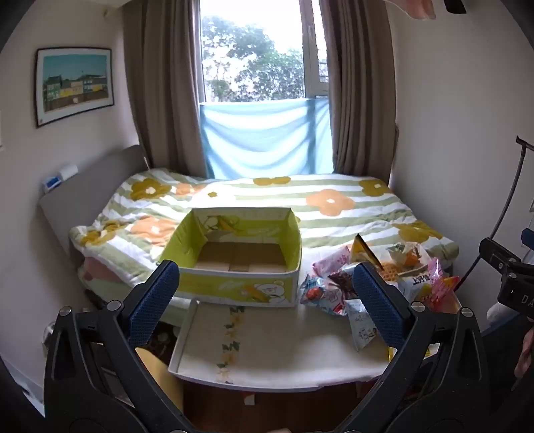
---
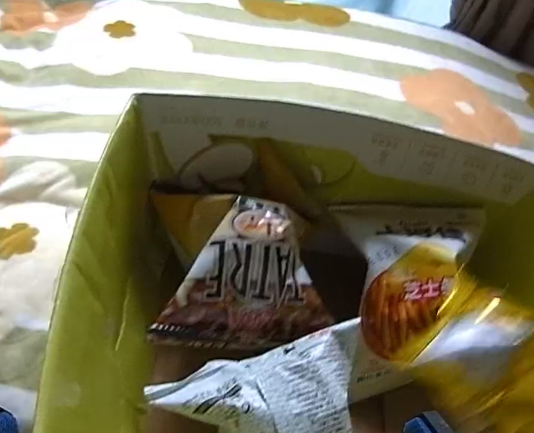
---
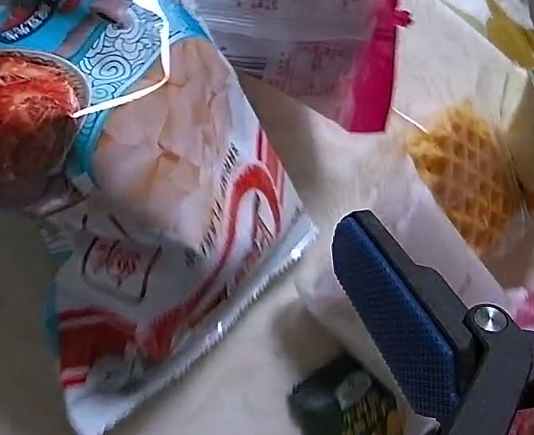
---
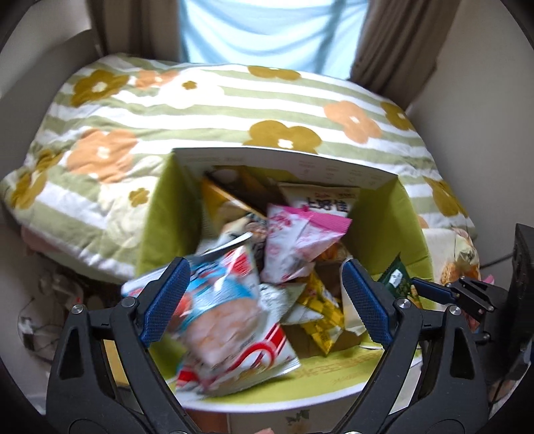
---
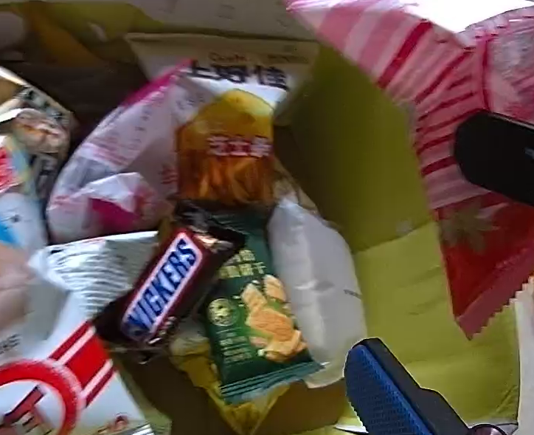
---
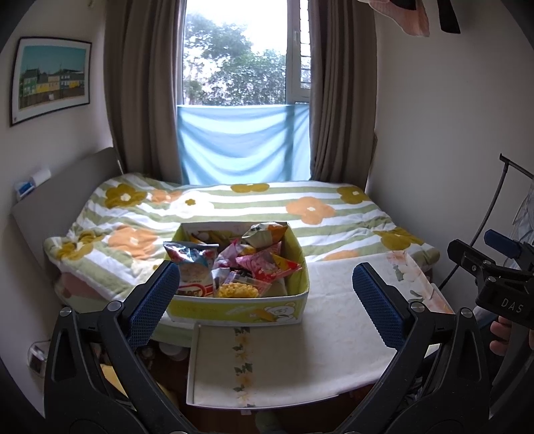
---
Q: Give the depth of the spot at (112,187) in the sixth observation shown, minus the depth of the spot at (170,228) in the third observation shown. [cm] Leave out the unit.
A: 104.5
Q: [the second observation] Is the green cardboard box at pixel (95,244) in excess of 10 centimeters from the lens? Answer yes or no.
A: yes
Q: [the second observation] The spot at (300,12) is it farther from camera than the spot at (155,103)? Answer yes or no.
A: yes
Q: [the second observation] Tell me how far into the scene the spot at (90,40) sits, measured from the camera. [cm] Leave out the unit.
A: 88.3
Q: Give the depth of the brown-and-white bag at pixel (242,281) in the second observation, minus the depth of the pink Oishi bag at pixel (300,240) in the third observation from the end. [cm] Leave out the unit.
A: 4.0
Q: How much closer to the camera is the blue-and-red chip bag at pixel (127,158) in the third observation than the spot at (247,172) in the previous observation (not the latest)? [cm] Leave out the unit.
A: 14.2
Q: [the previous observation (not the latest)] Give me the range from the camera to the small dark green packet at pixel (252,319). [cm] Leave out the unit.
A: 21.5
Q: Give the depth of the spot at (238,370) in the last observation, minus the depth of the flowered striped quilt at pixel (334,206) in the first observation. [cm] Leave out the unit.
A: -85.8
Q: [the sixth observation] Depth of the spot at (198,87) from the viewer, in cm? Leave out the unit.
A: 145.1
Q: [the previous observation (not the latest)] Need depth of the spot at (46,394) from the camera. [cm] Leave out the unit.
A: 12.9
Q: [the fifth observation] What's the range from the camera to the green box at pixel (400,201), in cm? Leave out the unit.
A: 27.5
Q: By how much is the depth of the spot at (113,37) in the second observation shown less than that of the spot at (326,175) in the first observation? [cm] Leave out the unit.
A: 64.3
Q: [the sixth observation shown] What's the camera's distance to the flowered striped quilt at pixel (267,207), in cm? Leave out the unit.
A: 127.3
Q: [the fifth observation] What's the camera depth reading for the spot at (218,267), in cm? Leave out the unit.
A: 20.6
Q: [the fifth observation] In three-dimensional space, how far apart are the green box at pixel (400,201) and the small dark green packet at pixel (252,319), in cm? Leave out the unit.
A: 12.3
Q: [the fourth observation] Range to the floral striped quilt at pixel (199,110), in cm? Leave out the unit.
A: 71.3
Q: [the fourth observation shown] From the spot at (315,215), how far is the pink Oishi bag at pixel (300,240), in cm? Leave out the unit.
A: 3.6
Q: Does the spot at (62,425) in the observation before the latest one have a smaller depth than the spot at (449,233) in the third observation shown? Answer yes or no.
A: yes
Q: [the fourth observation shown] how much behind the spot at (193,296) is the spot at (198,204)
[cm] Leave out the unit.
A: 15.1
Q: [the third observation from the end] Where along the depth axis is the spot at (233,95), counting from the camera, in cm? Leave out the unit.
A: 77.5
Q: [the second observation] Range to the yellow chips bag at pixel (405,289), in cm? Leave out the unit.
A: 27.2
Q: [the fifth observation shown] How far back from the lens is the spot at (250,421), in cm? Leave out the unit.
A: 23.6
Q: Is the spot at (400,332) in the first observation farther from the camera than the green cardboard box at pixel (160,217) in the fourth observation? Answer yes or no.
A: no
